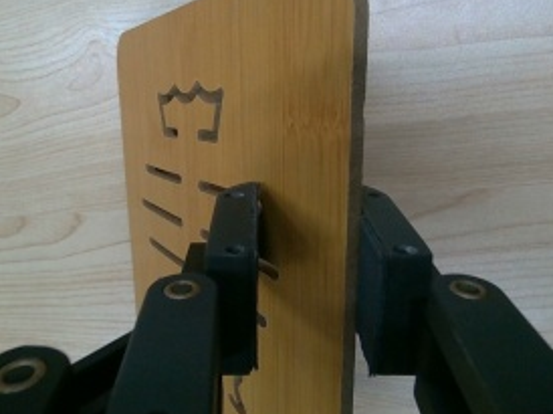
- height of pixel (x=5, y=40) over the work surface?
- Its height is 0 millimetres.
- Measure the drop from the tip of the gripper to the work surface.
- I'd estimate 69 millimetres.
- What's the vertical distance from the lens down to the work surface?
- The camera is at 176 millimetres.
